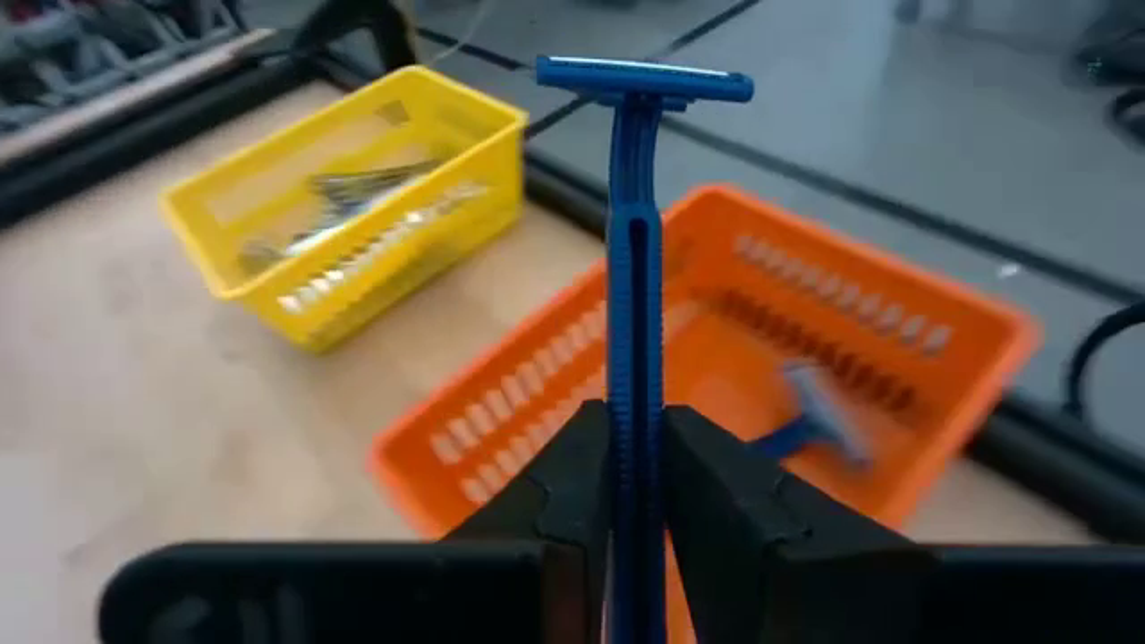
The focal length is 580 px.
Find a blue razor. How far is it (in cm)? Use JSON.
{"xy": [641, 88], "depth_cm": 8.9}
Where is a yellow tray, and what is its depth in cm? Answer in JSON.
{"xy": [419, 117], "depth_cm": 33.7}
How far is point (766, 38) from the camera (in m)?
2.195
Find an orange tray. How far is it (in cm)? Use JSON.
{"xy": [784, 292], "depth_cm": 20.4}
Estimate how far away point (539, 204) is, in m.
0.311
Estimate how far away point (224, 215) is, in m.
0.289
